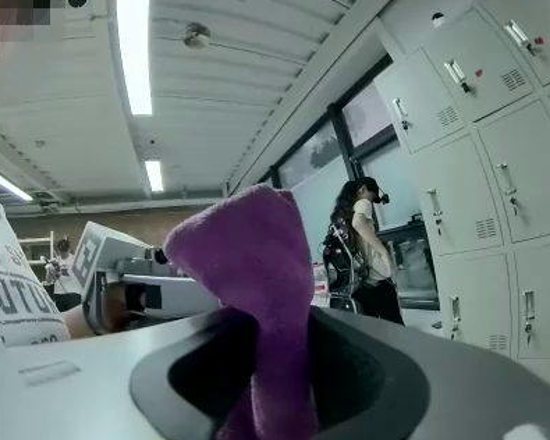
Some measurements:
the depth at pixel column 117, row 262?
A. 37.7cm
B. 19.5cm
B
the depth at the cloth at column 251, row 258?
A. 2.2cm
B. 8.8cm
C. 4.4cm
B
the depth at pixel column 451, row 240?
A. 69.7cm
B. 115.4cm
A
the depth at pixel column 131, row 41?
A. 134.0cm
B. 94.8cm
B
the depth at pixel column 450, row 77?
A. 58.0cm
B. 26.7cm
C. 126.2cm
A
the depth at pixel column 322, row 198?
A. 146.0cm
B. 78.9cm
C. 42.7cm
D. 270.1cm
D
